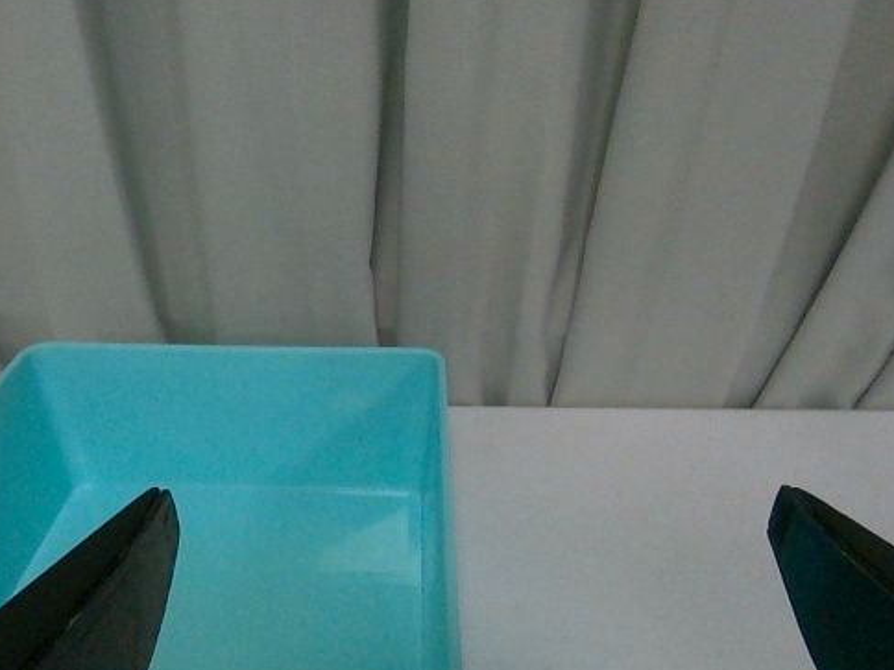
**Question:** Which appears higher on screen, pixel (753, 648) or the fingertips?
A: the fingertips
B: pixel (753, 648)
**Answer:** A

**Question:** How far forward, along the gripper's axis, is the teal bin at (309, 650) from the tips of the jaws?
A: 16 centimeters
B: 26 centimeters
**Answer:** A

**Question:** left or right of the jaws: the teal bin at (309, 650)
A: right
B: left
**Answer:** B

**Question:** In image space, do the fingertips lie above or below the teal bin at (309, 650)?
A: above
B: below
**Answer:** A

